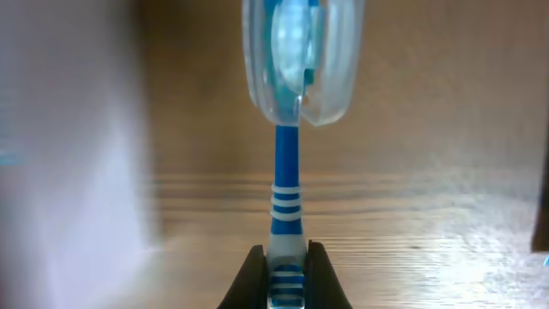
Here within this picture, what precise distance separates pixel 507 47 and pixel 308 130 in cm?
11.4

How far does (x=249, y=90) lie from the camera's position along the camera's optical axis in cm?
18.2

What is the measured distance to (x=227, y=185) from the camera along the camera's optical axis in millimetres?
201

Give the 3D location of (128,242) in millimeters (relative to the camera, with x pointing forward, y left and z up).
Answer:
(229, 113, -68)

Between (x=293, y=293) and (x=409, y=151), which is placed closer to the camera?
(x=293, y=293)

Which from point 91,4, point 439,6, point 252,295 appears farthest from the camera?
point 91,4

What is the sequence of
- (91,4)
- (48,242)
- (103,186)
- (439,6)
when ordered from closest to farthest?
(439,6) < (91,4) < (103,186) < (48,242)

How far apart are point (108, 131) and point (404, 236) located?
212mm

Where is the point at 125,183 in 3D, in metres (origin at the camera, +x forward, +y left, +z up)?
(0.215, 0.108, -0.021)

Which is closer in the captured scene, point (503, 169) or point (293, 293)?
point (293, 293)

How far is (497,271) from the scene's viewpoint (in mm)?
183

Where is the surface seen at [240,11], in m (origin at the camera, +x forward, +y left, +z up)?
(0.172, 0.020, 0.084)

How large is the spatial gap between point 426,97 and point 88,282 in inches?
11.42

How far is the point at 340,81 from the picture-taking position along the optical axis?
6.60 inches

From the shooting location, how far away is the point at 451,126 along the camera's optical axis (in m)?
0.167

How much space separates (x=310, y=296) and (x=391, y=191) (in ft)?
0.443

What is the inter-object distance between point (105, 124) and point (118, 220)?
0.073 m

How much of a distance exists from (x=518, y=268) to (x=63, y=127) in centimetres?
31.9

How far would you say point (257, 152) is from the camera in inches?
7.55

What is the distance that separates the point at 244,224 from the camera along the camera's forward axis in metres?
0.207

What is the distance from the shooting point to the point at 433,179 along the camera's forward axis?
0.176 metres

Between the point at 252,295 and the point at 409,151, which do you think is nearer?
the point at 252,295

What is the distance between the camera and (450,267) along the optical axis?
0.188 m
